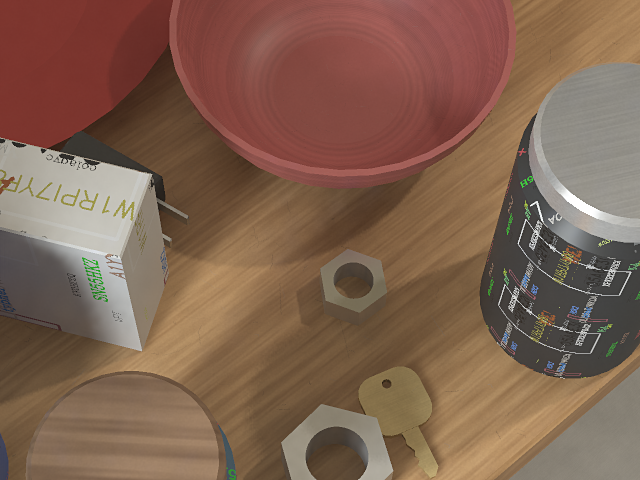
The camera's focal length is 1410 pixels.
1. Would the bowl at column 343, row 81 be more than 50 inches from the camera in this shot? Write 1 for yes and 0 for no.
0
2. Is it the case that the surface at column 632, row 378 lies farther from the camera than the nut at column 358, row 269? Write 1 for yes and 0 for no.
1
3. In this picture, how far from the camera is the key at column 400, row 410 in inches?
About 22.4 inches from the camera.
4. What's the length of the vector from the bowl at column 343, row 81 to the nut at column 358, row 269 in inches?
About 3.8 inches apart.
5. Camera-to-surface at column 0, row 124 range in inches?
The depth is 24.3 inches.
